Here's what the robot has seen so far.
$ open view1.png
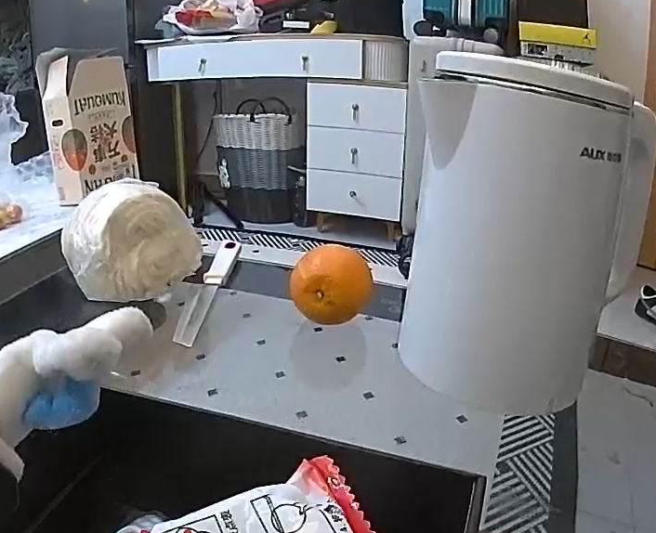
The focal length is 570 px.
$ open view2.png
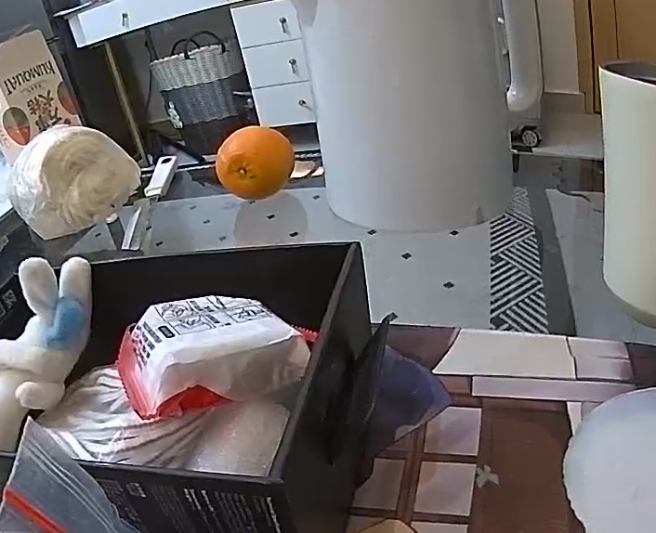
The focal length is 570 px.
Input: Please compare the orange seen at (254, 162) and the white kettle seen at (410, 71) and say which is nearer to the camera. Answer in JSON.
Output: {"estimate": "white kettle"}
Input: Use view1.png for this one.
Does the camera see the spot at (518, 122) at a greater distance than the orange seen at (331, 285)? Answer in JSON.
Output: {"estimate": false}
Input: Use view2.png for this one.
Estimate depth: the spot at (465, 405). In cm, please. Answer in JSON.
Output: {"estimate_cm": 23.9}
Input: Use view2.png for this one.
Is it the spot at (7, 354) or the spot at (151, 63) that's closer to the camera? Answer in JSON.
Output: {"estimate": "spot at (7, 354)"}
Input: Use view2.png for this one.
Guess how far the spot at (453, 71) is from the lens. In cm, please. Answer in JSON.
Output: {"estimate_cm": 35.1}
